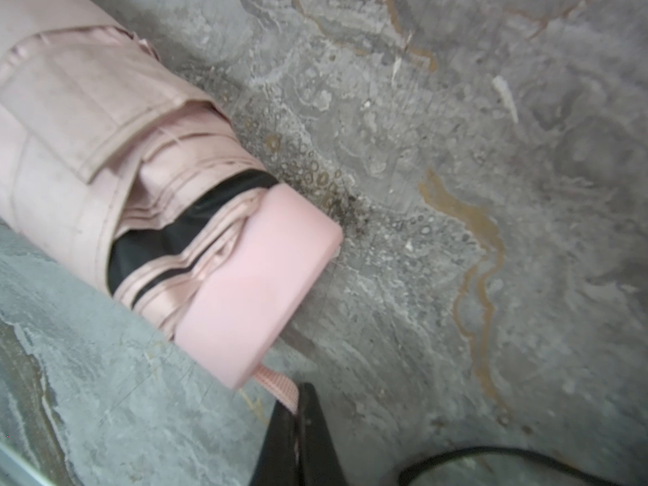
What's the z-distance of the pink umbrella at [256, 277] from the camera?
0.069 meters.
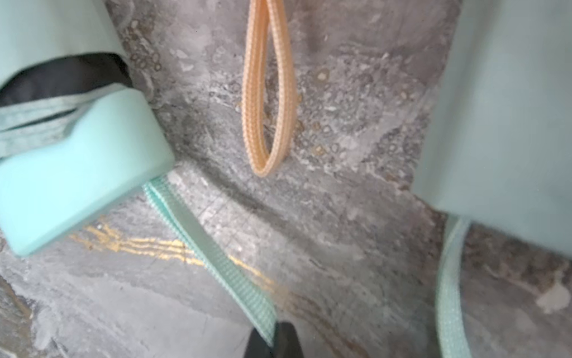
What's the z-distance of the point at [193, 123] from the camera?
0.115 meters.
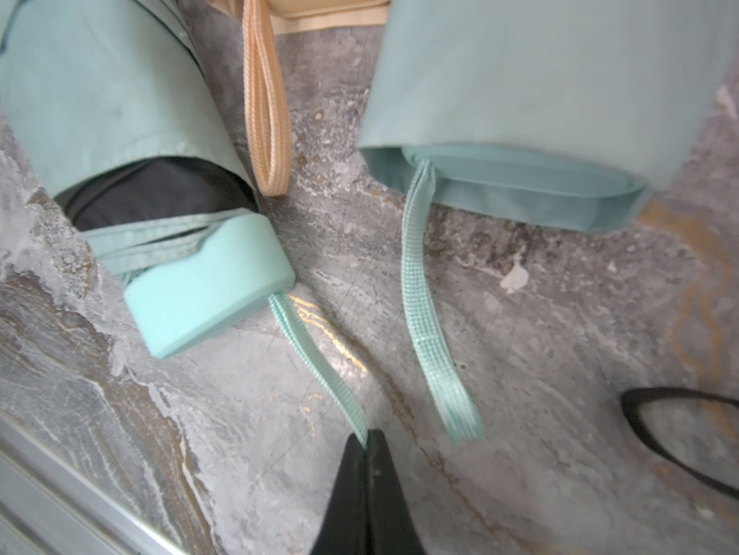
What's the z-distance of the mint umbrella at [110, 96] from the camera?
0.086 meters.
